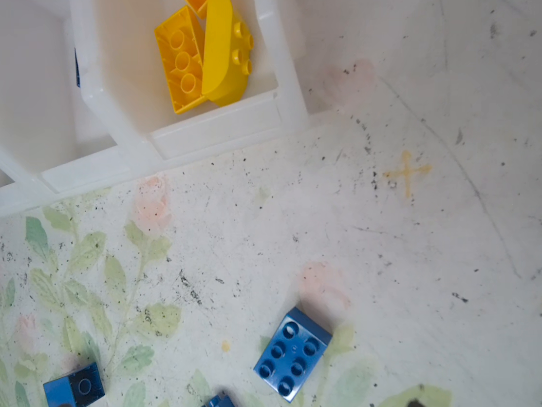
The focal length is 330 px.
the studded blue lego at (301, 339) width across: 3.1 cm
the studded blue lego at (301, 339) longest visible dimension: 5.0 cm
